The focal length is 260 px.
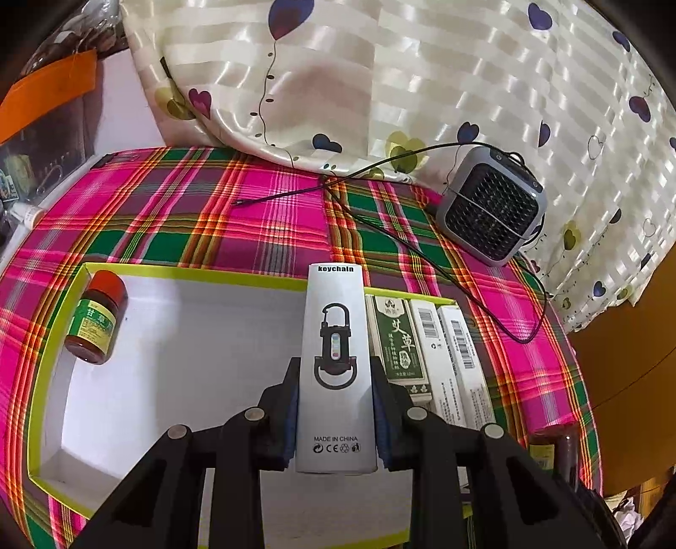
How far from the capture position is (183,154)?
29.3 centimetres

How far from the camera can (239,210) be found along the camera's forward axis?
0.769 ft

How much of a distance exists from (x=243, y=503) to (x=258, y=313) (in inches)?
5.15

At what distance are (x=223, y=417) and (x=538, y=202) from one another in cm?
35.2

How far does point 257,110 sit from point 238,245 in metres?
0.165

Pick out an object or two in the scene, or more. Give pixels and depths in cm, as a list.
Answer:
- plaid cloth [211,210]: 22.5 cm
- white keychain box [335,359]: 10.8 cm
- green-labelled carton [402,342]: 14.6 cm
- container [190,277]: 14.1 cm

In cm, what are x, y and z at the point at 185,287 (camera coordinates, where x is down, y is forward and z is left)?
(-0.6, 14.5, 9.5)

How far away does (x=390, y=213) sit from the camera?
0.307 m

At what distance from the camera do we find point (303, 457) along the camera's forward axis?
0.082 m

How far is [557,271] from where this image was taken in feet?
1.645

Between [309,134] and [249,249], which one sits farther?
[309,134]

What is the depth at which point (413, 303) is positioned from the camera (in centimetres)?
16.7

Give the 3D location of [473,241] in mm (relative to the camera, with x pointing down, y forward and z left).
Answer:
(-69, 283, -171)

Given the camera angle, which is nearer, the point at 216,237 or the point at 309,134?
the point at 216,237

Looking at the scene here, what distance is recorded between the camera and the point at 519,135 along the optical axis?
0.272 metres

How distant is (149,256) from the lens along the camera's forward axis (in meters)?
0.174

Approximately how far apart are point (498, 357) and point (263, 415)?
0.723 feet

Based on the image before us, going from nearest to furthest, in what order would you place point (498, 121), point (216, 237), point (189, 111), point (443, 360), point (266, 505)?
point (266, 505)
point (443, 360)
point (216, 237)
point (189, 111)
point (498, 121)
